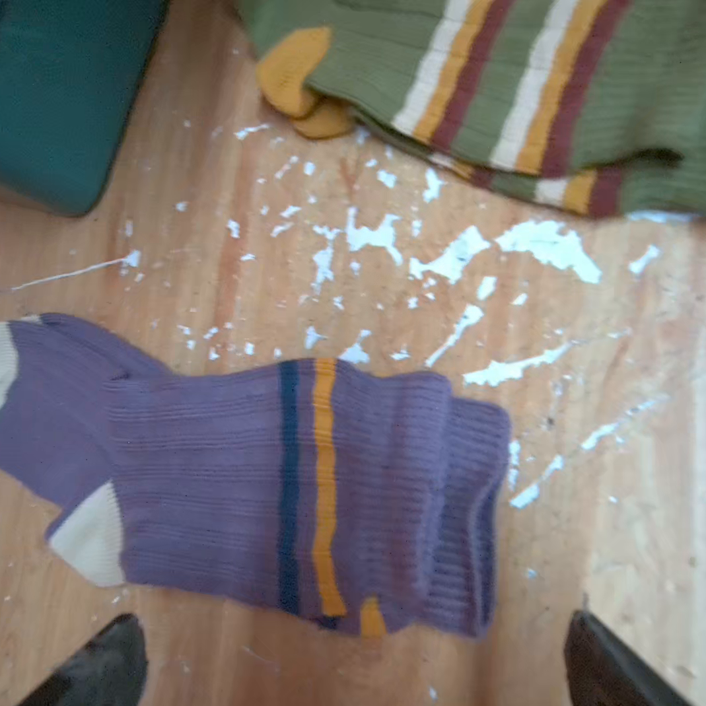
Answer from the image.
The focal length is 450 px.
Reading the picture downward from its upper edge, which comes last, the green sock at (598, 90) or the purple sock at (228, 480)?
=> The purple sock.
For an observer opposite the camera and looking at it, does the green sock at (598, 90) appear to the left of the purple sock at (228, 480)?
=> Yes.
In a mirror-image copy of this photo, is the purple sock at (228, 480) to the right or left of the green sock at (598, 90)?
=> Right.
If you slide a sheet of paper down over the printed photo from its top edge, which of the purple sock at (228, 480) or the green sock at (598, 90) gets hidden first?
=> The green sock.
